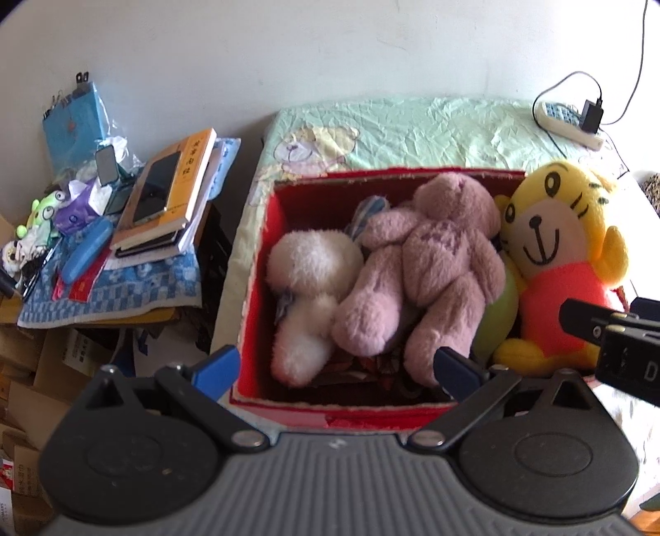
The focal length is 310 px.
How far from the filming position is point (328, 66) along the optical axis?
52.2 centimetres

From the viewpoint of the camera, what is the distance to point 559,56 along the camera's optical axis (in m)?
0.43

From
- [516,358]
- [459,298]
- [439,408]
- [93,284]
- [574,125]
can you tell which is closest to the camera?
[439,408]

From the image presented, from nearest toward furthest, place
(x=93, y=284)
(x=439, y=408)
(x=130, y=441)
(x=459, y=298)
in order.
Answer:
(x=130, y=441) → (x=439, y=408) → (x=459, y=298) → (x=93, y=284)

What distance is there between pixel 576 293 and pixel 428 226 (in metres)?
0.12

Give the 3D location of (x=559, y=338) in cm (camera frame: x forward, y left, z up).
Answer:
(17.7, -15.9, -4.7)

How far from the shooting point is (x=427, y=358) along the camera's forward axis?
158mm

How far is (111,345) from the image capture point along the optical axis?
74.7cm

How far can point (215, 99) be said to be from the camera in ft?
1.85

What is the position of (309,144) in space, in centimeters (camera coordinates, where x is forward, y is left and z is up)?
(50.5, 5.5, 22.6)

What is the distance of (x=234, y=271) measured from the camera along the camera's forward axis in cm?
37.2

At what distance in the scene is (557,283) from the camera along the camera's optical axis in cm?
18.2

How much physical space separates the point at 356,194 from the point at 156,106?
0.62 meters

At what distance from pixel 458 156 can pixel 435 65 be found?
0.25 meters

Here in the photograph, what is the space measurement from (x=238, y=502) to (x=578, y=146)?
0.73 meters

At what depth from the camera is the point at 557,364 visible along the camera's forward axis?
0.18 m

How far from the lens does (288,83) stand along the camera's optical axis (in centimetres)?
55.2

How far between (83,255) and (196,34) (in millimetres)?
486

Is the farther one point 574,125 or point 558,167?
point 574,125

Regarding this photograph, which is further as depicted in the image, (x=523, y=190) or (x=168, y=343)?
(x=168, y=343)

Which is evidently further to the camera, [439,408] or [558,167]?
[558,167]

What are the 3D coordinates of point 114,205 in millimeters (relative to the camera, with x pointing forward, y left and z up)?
(533, 503, 151)

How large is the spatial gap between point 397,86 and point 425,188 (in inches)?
19.49
